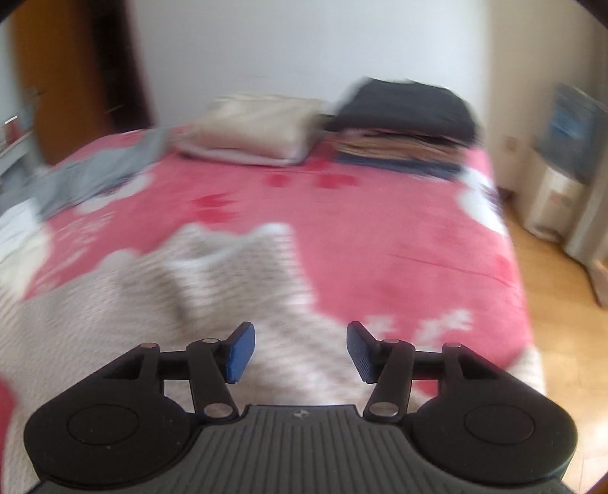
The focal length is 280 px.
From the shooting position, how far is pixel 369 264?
316 millimetres

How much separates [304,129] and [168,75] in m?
1.507

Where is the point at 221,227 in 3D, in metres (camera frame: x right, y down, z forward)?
(-0.115, -0.049, 0.387)

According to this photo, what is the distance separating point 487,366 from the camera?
72 mm

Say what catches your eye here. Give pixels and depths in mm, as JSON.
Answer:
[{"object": "folded cream garment", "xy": [259, 130], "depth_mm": 467}]

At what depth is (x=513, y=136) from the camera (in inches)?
39.01

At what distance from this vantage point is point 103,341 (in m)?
0.247

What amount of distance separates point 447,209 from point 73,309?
1.721 feet

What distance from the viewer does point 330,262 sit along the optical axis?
325 millimetres

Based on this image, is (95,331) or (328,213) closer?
(95,331)

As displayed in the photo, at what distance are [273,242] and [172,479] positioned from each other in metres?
0.282

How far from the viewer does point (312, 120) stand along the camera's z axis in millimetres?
524

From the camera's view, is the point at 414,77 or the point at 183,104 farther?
the point at 183,104

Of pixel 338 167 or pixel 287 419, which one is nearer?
pixel 287 419

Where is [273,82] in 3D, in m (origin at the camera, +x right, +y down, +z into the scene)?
(-0.153, -0.923, 1.246)

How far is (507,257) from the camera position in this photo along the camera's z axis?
1.021 feet

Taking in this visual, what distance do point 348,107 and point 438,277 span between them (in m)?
0.325

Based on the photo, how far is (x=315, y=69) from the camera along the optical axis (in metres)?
1.141
